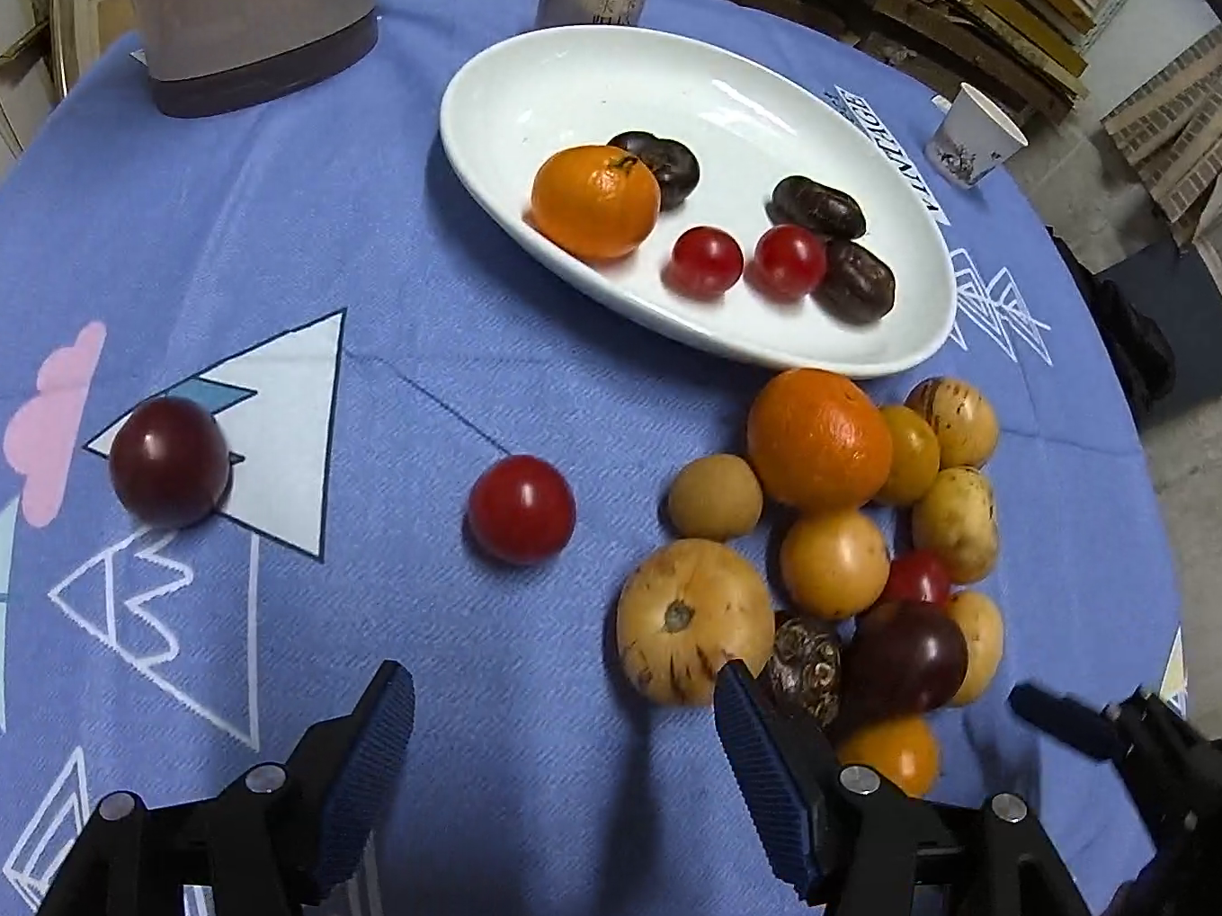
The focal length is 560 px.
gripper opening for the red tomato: 3.1 centimetres.
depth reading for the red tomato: 14.7 centimetres.
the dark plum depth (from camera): 12.7 centimetres.
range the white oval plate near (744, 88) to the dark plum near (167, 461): 36.0 centimetres.
